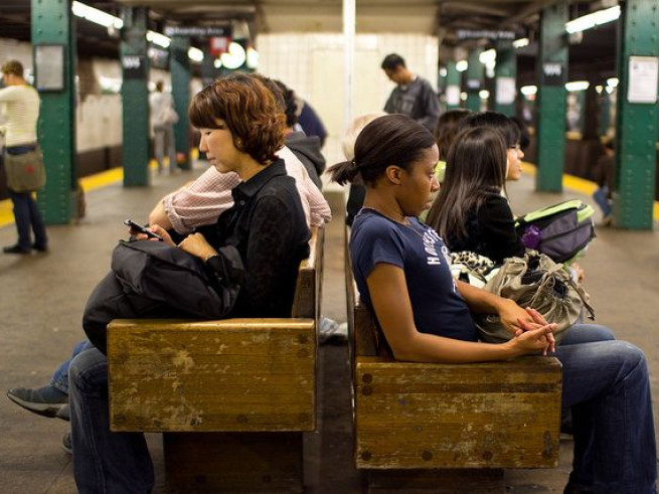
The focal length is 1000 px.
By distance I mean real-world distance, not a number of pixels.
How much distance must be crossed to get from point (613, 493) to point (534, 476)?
2.09ft

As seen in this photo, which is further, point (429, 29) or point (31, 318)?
point (429, 29)

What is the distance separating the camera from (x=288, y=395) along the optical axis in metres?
2.78

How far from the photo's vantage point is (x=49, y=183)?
411 inches

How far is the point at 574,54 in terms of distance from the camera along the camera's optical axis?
24179mm

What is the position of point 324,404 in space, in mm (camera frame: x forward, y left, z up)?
(4254, 21, -672)

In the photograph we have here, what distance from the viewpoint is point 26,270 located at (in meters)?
7.77

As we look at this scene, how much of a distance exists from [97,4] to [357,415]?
49.0 feet

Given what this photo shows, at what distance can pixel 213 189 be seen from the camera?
335 cm

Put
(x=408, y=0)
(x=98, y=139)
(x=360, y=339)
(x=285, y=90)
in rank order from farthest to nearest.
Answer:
(x=98, y=139) → (x=408, y=0) → (x=285, y=90) → (x=360, y=339)

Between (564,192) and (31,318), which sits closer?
(31,318)

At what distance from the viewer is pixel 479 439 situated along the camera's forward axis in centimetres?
266

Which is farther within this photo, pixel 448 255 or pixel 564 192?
pixel 564 192

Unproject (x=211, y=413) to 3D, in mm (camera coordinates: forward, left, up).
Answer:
(2781, 327, -461)

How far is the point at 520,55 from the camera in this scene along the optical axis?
27123 mm

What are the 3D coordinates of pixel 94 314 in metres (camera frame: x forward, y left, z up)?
(2.86, 0.67, -0.19)

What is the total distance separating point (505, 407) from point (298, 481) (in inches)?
30.1

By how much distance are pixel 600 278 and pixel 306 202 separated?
4782mm

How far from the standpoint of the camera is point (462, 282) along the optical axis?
9.64 ft

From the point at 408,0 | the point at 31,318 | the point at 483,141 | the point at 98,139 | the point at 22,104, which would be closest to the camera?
the point at 483,141

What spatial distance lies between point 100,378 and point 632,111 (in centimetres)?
844

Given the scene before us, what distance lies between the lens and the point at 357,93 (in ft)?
41.8

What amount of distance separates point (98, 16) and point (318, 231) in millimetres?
11063
